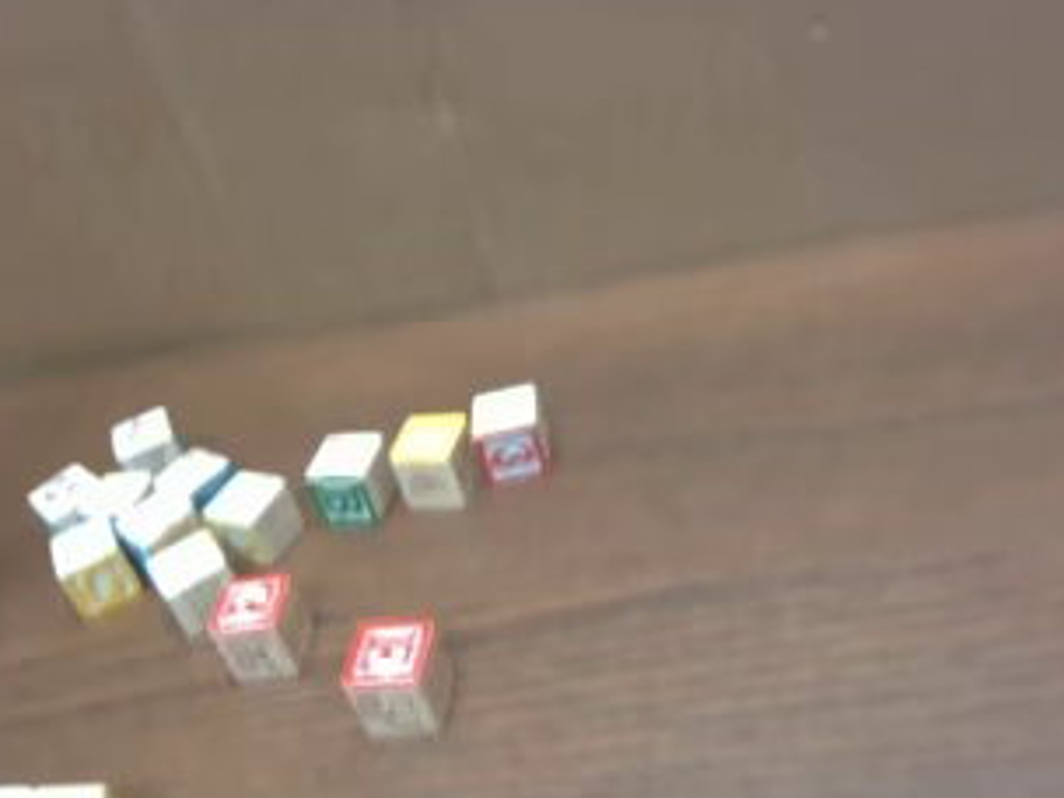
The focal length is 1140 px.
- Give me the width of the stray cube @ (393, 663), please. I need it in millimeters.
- 39mm
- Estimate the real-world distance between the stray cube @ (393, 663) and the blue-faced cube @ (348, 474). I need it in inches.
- 5.1in
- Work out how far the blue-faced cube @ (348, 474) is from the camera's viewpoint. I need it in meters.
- 0.514m
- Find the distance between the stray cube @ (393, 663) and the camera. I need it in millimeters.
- 409mm
